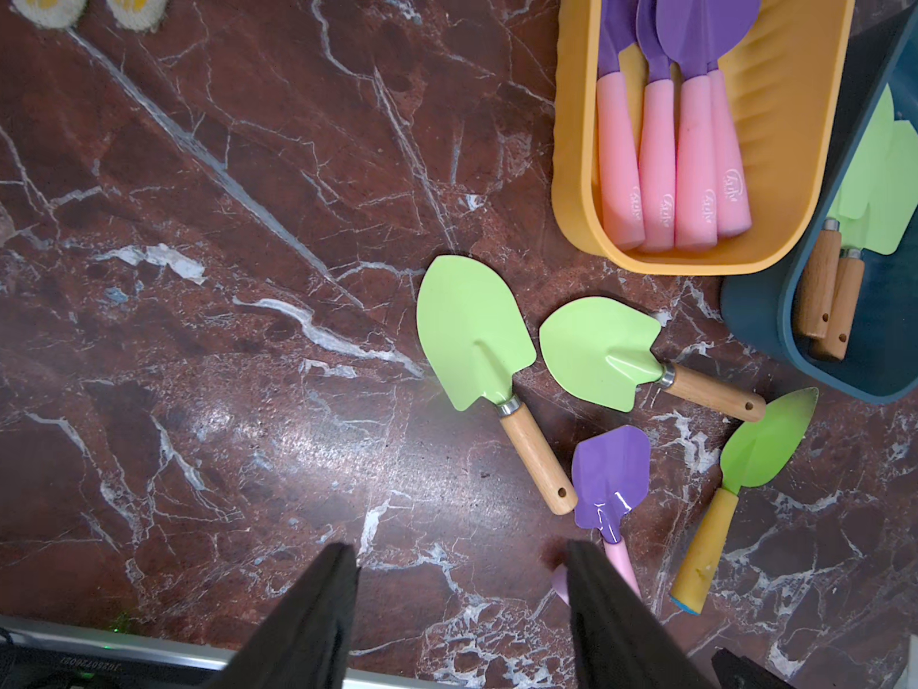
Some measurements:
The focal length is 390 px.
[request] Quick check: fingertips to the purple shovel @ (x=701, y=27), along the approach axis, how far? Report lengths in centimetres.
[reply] 24.1
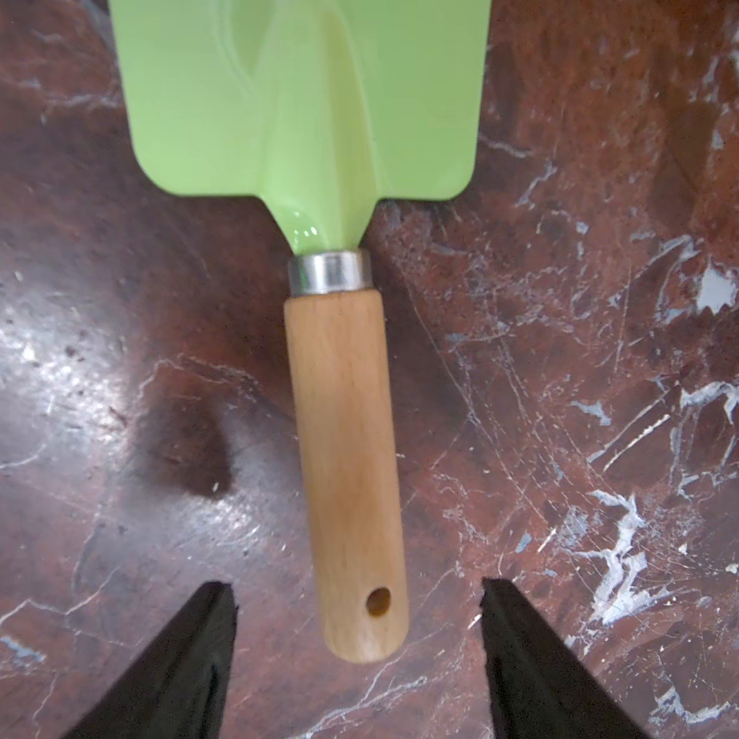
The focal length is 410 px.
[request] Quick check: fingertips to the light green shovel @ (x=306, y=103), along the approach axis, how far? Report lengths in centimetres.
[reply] 3.4
